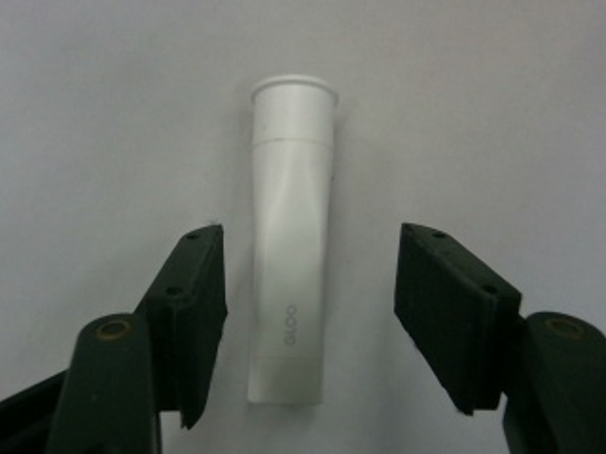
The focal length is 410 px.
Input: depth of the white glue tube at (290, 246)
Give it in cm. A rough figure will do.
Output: 11 centimeters
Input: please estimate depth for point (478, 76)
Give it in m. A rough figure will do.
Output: 0.15 meters
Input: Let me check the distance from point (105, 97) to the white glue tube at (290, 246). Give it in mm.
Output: 81 millimeters
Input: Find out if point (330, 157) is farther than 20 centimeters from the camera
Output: No
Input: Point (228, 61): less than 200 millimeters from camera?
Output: Yes
